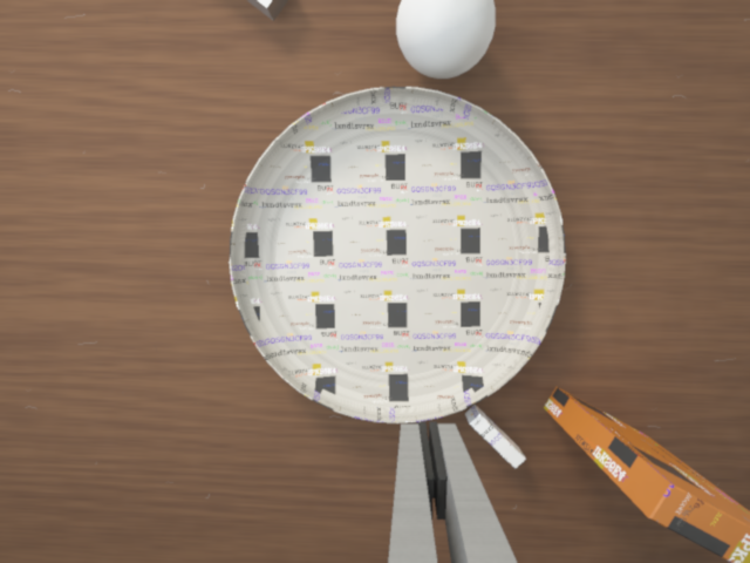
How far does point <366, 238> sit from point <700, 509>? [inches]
10.0 in.
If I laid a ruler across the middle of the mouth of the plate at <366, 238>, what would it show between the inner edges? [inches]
9.6 in.
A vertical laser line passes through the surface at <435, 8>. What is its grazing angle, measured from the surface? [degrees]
69 degrees.
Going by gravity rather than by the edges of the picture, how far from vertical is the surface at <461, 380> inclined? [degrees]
62 degrees.
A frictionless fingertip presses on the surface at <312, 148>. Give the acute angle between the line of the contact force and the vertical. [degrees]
24 degrees.
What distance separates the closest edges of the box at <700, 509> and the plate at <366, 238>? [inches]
1.7 in.
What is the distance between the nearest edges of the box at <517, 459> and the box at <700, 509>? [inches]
1.5 in.
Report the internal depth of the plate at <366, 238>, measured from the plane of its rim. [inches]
1.0 in.
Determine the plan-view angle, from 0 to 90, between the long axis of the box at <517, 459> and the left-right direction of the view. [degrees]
44 degrees.
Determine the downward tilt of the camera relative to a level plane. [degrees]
85 degrees.
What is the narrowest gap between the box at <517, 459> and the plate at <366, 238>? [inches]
0.5 in.
